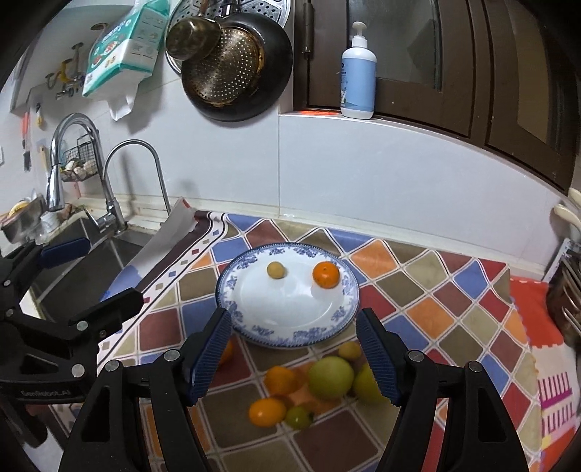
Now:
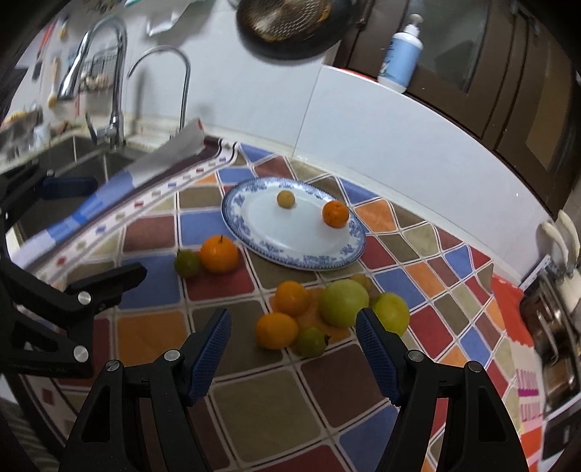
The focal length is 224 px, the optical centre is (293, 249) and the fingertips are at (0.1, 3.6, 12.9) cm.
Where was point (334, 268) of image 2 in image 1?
[324, 339]
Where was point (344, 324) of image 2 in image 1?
[331, 398]
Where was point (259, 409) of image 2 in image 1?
[259, 469]
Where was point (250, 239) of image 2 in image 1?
[242, 325]
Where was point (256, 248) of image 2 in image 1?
[248, 335]
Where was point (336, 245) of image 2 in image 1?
[328, 312]
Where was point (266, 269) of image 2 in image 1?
[260, 353]
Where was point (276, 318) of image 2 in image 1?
[266, 402]
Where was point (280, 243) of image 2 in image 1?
[272, 322]
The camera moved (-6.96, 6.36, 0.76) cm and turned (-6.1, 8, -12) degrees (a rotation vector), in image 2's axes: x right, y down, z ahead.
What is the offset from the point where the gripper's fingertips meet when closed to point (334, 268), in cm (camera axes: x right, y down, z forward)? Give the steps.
Match in image 1: (324, 339)
Lens distortion: small
Without the rotation = (324, 339) rotated by (6.1, -8, 12) degrees = (276, 313)
Shift in x = 276 - 334 = -58 px
Pixels from centre = 276 - 293 = -17 px
Depth = (focal length * move right - pixels from centre * move ahead) / shift = (224 * (-6.96) - (-17) * 0.76) / (-58) = (-1559.04 - (-12.92)) / (-58) = -1546.12 / (-58) = 26.7 cm
Right of the camera = (x - centre x) * depth / focal length = (334 - 293) * 26.7 / 224 = 4.9 cm
Down from the camera = (y - centre y) * depth / focal length = (268 - 249) * 26.7 / 224 = 2.3 cm
From the fingertips = (right, down, depth) - fingertips = (4.9, 2.3, 26.7) - (0.1, 3.6, 12.9) = (4.8, -1.3, 13.8) cm
Would the fingertips close on that exact spot? no
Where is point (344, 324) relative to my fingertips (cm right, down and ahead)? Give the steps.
Match in image 1: (331, 398)
Lens distortion: large, but it mostly cancels out here
Without the rotation = (331, 398) rotated by (6.1, -8, 12) degrees = (271, 366)
Shift in x = 271 - 344 = -73 px
Pixels from centre = 271 - 293 = -22 px
Depth = (focal length * move right - pixels from centre * move ahead) / shift = (224 * (-6.96) - (-22) * 0.76) / (-73) = (-1559.04 - (-16.72)) / (-73) = -1542.32 / (-73) = 21.1 cm
Right of the camera: about 5.1 cm
Down from the camera: about 7.5 cm
From the fingertips = (right, down, depth) - fingertips = (5.1, 7.5, 21.1) - (0.1, 3.6, 12.9) = (5.0, 3.9, 8.2) cm
Would the fingertips close on that exact spot? no
